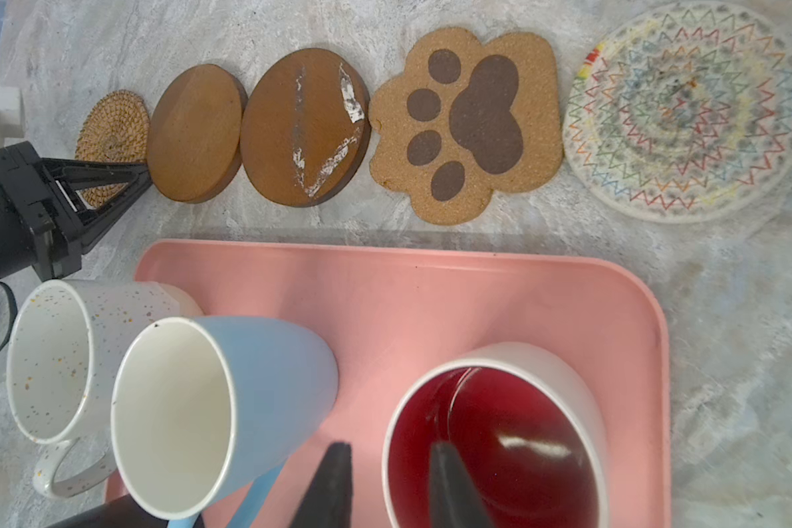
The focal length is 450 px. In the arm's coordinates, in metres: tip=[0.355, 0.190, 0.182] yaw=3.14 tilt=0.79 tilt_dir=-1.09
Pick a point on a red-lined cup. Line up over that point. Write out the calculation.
Red-lined cup: at (517, 436)
Going straight down, the gripper lands at: (529, 377)
Error right in the image ≈ -0.006 m
Error up in the image ≈ -0.027 m
Image right, in the arm's axes = (cos(yaw), sin(yaw)) = (cos(3.14), sin(3.14)) = (-1.000, 0.002)
Image up, in the arm's axes = (-sin(yaw), cos(yaw)) = (-0.002, -1.000)
Move = error right · image right + error up · image up = -0.006 · (-1.000, 0.002) + (-0.027) · (-0.002, -1.000) = (0.006, 0.027) m
Target = tip + move = (0.355, 0.190) + (0.006, 0.027) = (0.361, 0.217) m
Length of the move = √(0.006² + 0.027²) = 0.028 m
Lined up before moving (within 0.02 m)? 0.028 ≥ 0.02, so no
